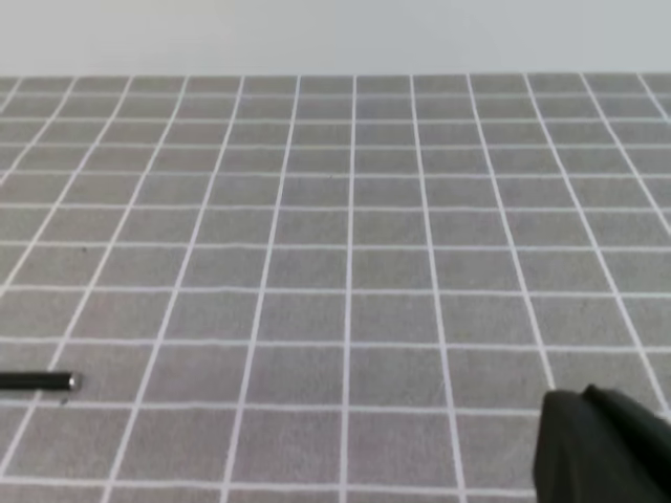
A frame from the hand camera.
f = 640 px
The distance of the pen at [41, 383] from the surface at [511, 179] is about 342 mm.
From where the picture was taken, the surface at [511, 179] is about 474 mm away.
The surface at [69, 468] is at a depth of 287 mm.
